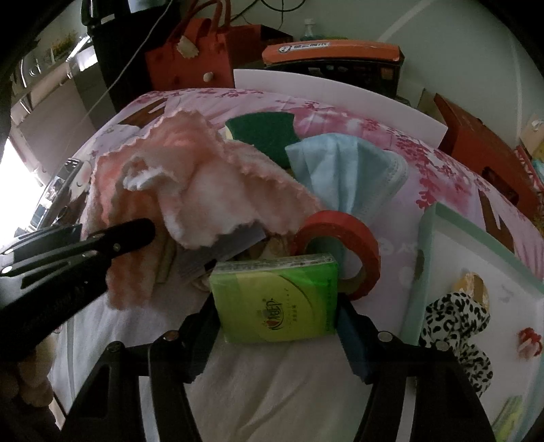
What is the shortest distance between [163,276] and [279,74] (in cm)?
36.2

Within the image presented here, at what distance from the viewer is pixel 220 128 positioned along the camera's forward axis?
0.24 m

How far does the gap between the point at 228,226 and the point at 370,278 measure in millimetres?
77

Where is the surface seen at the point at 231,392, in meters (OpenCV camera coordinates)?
(-0.027, 0.094, 0.102)

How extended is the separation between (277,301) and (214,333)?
0.119ft

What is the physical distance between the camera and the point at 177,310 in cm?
12.7

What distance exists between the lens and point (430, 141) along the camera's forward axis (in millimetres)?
251

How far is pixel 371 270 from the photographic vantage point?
0.10m

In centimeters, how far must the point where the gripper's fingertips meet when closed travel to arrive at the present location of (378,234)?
9.8

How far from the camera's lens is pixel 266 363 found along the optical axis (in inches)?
4.41

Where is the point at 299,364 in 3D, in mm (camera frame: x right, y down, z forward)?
(15, 77, 112)

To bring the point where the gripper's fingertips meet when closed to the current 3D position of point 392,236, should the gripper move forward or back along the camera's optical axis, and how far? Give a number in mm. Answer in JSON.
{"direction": "forward", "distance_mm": 29}

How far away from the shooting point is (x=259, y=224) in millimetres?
108

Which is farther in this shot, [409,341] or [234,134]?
[234,134]

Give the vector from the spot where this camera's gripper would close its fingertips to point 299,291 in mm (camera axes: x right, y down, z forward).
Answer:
(10, -12, -33)

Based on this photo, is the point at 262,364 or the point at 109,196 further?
the point at 262,364

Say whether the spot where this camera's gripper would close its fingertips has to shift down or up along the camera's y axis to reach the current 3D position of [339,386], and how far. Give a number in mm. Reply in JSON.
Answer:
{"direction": "down", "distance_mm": 56}

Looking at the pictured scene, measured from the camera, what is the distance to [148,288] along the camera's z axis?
11.4cm

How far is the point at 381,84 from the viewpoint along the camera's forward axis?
0.842ft

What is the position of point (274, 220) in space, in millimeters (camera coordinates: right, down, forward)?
(-1, -10, 111)

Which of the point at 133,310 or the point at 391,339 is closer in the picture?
the point at 391,339

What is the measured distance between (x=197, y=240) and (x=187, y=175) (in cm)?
3.2

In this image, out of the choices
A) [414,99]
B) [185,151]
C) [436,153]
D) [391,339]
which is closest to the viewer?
[391,339]

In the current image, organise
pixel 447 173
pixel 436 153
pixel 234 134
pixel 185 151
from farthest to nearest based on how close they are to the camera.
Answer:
pixel 436 153 > pixel 447 173 > pixel 234 134 > pixel 185 151

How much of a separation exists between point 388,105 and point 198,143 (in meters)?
0.32

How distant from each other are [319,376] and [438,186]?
9.51 inches

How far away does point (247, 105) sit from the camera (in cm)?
26.7
